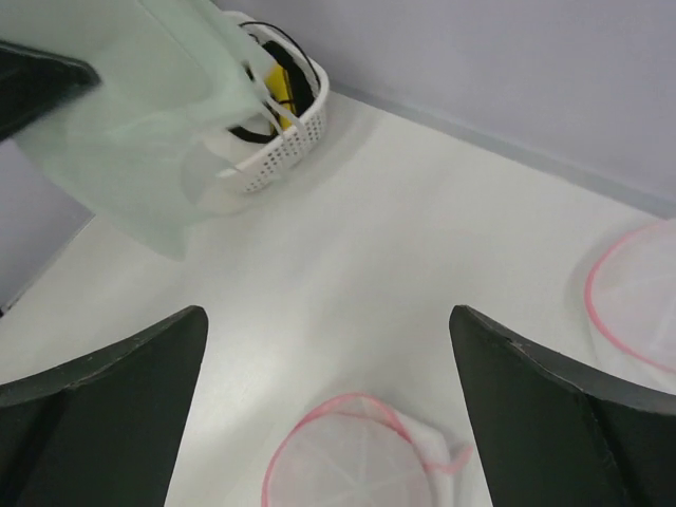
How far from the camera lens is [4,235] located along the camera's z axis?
69.1 centimetres

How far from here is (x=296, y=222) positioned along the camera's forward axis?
23.61 inches

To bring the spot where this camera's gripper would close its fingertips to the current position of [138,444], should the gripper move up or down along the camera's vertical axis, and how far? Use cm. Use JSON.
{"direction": "down", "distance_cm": 2.4}

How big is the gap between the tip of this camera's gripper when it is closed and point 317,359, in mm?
371

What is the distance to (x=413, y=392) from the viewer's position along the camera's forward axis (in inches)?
18.10

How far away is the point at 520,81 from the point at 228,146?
15.54 inches

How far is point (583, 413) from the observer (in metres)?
0.07

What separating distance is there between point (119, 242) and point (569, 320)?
656 millimetres

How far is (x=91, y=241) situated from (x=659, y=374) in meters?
0.79

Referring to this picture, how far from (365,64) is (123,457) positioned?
65.2 cm

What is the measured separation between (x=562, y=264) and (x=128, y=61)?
0.47 m

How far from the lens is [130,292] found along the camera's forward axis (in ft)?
2.04

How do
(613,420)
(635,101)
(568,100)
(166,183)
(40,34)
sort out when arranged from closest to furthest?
(613,420) → (40,34) → (166,183) → (635,101) → (568,100)

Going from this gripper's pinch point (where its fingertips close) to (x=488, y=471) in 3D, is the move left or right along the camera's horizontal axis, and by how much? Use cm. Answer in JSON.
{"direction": "right", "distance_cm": 4.6}

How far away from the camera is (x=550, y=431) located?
0.268ft

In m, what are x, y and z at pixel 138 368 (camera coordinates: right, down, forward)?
(-0.047, 0.026, 0.096)

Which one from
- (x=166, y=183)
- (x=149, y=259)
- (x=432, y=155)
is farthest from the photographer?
(x=149, y=259)

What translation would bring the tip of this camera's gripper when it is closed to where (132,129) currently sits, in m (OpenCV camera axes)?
(-0.132, -0.105, 0.123)

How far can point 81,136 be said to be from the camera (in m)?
0.27

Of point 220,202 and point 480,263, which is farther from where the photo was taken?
point 220,202

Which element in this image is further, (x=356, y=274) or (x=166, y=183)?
(x=356, y=274)

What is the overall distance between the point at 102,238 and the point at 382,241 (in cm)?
47.1

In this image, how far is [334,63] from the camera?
689mm

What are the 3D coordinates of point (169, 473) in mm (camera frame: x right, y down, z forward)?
(-48, 61, 116)

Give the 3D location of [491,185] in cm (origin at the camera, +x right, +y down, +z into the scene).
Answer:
(20.4, -9.5, 54.6)

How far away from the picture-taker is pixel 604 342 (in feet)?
1.32

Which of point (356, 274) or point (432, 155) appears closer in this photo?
point (356, 274)
